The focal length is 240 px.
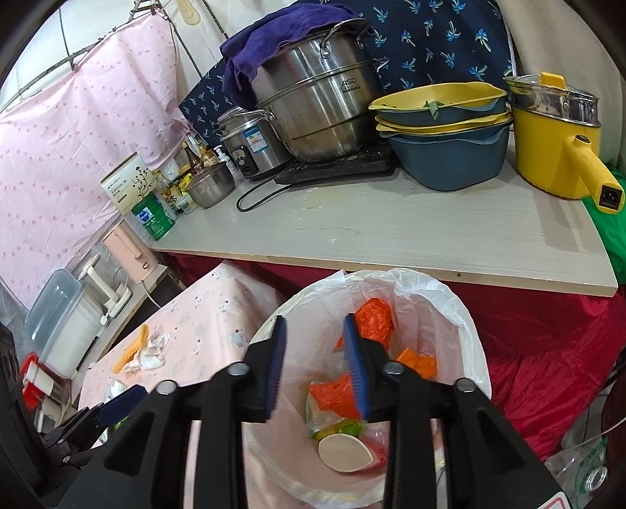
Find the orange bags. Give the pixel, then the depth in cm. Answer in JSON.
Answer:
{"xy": [374, 317], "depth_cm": 26.9}

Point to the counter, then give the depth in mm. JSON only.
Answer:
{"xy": [391, 231], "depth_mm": 305}

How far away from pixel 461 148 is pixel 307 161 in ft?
1.132

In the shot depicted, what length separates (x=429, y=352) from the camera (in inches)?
10.83

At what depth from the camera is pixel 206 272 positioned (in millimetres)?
872

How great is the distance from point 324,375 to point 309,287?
15.4 centimetres

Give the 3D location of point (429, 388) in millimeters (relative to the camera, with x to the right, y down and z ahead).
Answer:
(39, 43, 68)

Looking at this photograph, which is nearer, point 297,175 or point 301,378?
point 301,378

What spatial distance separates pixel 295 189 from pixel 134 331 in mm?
558

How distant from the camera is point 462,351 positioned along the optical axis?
0.538 feet

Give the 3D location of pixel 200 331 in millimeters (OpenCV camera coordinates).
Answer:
(-190, 113, 361)

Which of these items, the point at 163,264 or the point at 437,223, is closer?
the point at 437,223

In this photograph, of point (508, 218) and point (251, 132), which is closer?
point (508, 218)

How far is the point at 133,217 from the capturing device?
2.626 feet

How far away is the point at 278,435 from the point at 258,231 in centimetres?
36.2

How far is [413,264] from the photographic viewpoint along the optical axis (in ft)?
0.822

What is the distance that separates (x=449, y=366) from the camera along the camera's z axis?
0.225m

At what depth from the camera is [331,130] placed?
0.418 metres

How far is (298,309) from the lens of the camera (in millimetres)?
304
